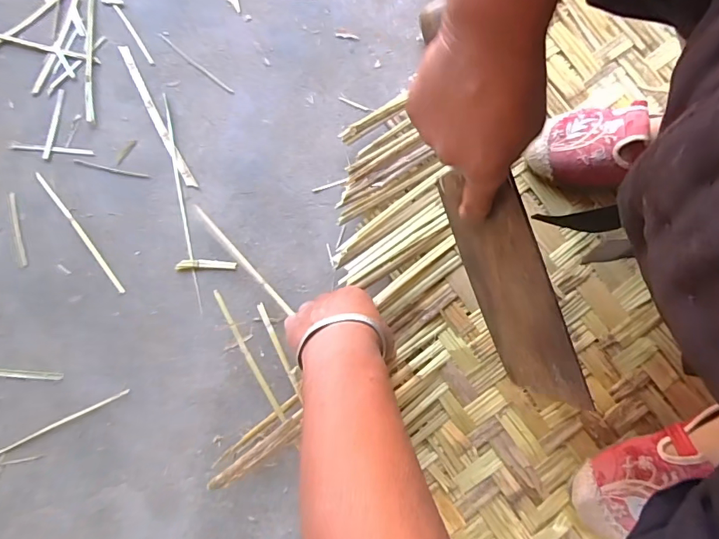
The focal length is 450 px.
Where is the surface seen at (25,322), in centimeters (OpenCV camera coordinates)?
(-34.4, 5.4, 46.4)

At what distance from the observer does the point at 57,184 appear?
0.50 m

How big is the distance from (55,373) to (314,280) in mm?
277

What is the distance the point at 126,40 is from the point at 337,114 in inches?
10.63

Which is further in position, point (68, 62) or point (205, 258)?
point (68, 62)

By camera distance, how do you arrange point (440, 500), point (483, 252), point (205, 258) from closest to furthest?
1. point (483, 252)
2. point (440, 500)
3. point (205, 258)

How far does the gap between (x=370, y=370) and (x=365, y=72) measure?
0.39 metres

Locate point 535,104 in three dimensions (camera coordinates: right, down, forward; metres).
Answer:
(0.102, -0.096, 0.261)

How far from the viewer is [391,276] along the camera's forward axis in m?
0.46

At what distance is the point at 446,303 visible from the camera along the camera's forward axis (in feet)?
1.51

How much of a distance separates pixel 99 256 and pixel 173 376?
15.5 cm

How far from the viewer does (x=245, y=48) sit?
0.54m

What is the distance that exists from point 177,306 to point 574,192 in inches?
17.29

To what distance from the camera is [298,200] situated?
49.8 cm

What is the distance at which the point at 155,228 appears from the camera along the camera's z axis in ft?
1.61

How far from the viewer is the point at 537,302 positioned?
1.075 ft

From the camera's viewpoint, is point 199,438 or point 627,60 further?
point 627,60

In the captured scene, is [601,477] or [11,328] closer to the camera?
[601,477]

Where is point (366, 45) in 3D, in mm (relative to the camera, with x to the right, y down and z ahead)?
(9, -272, 546)

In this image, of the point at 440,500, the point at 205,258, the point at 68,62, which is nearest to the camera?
the point at 440,500

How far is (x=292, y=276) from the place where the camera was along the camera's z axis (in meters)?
0.48

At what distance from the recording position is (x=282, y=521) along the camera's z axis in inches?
16.75

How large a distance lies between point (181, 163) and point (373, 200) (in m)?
0.22
